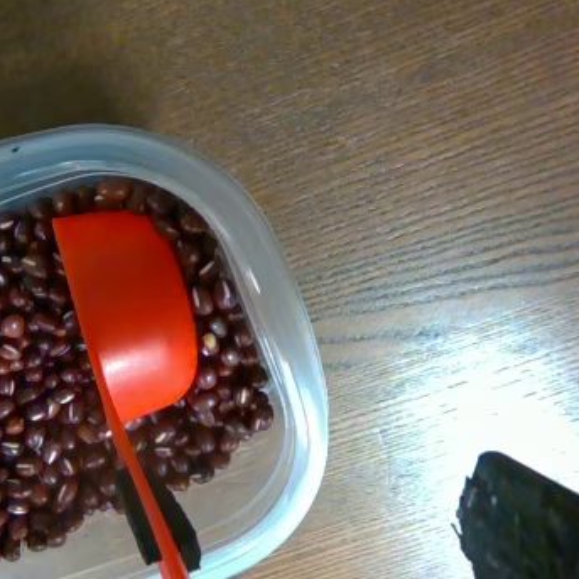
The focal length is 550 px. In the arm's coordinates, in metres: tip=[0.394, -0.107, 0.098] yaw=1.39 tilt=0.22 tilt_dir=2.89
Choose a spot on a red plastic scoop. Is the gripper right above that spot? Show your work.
Red plastic scoop: at (130, 297)
Spot straight below the gripper: (206, 358)
Error right in the image ≈ -0.020 m
Error up in the image ≈ 0.019 m
Image right, in the arm's axes = (cos(yaw), sin(yaw)) = (cos(1.39), sin(1.39)) = (0.180, 0.984)
Image up, in the arm's axes = (-sin(yaw), cos(yaw)) = (-0.984, 0.180)
Move = error right × image right + error up × image up = -0.020 × (0.180, 0.984) + 0.019 × (-0.984, 0.180) = (-0.022, -0.016) m
Target = tip + move = (0.394, -0.107) + (-0.022, -0.016) = (0.372, -0.123) m
Distance to move = √((-0.022)² + (-0.016)²) = 0.027 m
Lined up (within 0.02 m)? 0.027 ≥ 0.02, so no
